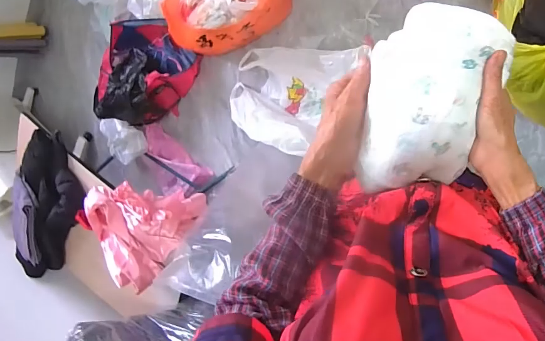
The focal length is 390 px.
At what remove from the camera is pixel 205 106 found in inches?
55.17

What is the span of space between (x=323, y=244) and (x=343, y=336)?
0.525 feet

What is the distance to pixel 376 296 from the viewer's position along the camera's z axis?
0.842 feet

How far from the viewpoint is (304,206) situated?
1.249ft

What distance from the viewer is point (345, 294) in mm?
252

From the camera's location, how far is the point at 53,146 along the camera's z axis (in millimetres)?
1058

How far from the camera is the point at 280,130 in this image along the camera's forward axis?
1.120m

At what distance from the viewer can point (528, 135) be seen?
39.02 inches

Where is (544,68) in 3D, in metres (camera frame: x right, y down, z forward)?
(0.468, -0.190, 0.543)

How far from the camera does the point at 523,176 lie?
318 millimetres

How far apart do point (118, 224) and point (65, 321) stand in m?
0.553

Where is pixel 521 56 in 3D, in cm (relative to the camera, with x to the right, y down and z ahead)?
(42.9, -21.1, 56.2)

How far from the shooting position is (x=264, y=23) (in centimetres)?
113.0

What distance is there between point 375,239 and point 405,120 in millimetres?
117

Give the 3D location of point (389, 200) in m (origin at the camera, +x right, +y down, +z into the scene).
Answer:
(0.113, 0.029, 0.364)
